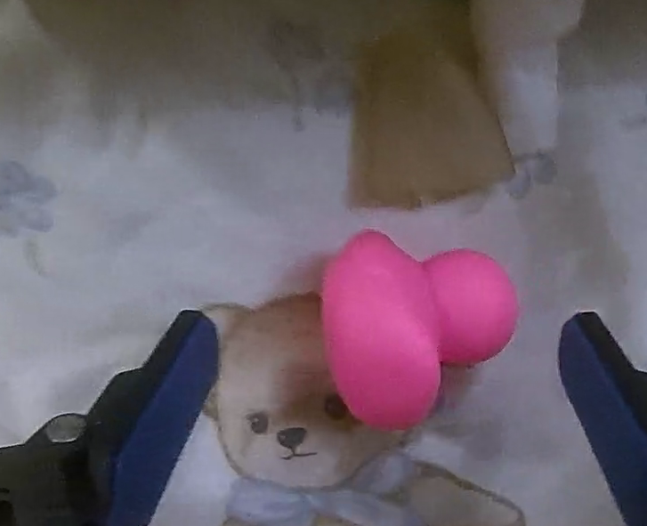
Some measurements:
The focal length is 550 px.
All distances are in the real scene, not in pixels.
Query: distance between the spot at column 544, row 258 and the spot at column 568, row 183? Use a full sentence.
Result: The direct distance between the spot at column 544, row 258 and the spot at column 568, row 183 works out to 0.9 inches.
Query: distance between the spot at column 214, row 432 and the spot at column 255, row 225? Use a full sentence.
Result: The direct distance between the spot at column 214, row 432 and the spot at column 255, row 225 works out to 2.3 inches.
Query: distance between the spot at column 629, row 222 and the spot at column 507, row 234? Use a full sentence.
Result: The direct distance between the spot at column 629, row 222 and the spot at column 507, row 234 works out to 1.7 inches.
Query: How far does the spot at column 47, row 220 lie from the point of view of this shot? Use a full sentence.
Result: Relative to the camera, the spot at column 47, row 220 sits at a depth of 5.5 inches.
Query: What's the distance to the spot at column 507, row 234 from the camera position? Use a full sentence.
Result: By my estimate, the spot at column 507, row 234 is 5.8 inches from the camera.
Query: Give me the depth of the spot at column 629, row 222. Use a full sentence.
Result: By my estimate, the spot at column 629, row 222 is 6.0 inches from the camera.
Query: Guess how far the spot at column 214, row 432 is from the lens. Use a full sentence.
Result: The spot at column 214, row 432 has a depth from the camera of 5.6 inches.
Query: The spot at column 255, row 225 is how far from the camera? Use a full sentence.
Result: In camera coordinates, the spot at column 255, row 225 has a depth of 5.7 inches.
